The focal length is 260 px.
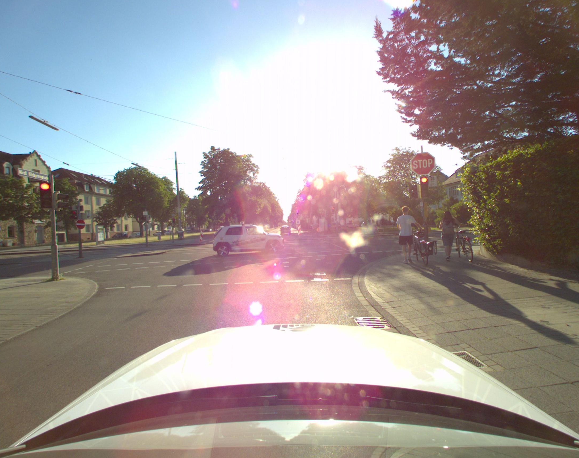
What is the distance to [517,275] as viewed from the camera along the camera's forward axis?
18.9 feet

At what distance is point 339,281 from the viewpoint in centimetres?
690

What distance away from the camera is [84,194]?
6046cm

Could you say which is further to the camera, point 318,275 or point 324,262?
point 324,262

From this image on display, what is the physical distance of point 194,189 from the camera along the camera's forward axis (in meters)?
37.1

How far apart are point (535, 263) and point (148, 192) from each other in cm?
6302

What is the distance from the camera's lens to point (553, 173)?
5306 millimetres

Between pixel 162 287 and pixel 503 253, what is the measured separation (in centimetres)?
963

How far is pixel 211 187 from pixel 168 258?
1016 inches

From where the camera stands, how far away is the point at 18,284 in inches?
308

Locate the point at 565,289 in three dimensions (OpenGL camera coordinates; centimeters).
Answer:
(493, -106, -460)

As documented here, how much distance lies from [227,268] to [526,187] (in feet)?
29.3

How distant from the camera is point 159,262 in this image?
12.1m

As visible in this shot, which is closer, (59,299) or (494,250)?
(59,299)

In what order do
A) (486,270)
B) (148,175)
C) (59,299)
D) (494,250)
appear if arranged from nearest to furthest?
(59,299), (486,270), (494,250), (148,175)

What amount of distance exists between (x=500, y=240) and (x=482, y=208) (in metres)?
1.11

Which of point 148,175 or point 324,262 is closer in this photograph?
point 324,262

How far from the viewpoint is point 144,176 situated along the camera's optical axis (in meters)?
57.9

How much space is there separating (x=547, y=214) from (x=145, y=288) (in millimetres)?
9758

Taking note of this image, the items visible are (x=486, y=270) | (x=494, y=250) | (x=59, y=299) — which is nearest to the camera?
(x=59, y=299)

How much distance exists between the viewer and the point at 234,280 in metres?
7.37

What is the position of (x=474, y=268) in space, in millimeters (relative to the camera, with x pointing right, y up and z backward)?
(4931, -1035, -6879)

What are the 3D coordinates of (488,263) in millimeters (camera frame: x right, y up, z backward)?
(5703, -962, -7364)
